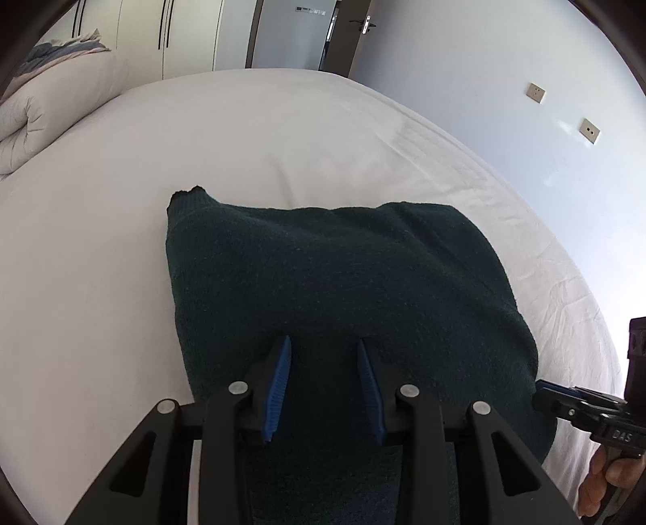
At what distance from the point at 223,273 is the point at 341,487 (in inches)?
4.52

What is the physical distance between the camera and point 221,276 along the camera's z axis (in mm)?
117

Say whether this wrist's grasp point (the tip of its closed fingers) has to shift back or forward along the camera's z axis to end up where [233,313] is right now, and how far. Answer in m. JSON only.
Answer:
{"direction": "back", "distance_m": 0.022}

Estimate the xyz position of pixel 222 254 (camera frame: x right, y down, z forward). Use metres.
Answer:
(-0.053, -0.013, 0.123)

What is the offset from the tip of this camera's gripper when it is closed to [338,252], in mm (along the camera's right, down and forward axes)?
(9, -50, 6)

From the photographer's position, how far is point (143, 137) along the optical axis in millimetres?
250

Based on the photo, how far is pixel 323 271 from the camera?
0.412 feet

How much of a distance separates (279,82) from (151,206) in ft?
1.899

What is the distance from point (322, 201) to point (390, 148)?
18.9 centimetres

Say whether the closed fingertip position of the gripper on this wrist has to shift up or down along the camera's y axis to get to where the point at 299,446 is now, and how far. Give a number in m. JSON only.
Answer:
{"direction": "down", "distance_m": 0.033}

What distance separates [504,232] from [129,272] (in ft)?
1.334

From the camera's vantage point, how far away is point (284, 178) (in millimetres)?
224

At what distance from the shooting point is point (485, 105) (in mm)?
832

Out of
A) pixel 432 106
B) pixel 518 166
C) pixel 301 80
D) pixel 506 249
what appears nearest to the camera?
pixel 506 249

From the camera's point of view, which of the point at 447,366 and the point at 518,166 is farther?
the point at 518,166

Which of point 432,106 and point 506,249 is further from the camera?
point 432,106

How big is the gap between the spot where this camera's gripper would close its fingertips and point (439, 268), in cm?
8.8

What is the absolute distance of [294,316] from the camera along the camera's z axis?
0.111 metres

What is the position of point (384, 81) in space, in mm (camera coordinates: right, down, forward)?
(428, -1386, 1285)

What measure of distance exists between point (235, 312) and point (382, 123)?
0.444m

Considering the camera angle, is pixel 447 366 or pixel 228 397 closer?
pixel 228 397

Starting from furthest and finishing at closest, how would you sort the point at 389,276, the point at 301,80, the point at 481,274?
the point at 301,80
the point at 481,274
the point at 389,276

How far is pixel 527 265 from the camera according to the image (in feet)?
0.779

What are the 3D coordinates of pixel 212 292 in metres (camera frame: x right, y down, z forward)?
(-0.055, 0.006, 0.113)

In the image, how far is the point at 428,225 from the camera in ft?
0.556

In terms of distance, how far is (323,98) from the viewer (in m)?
0.440

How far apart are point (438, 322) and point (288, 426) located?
93mm
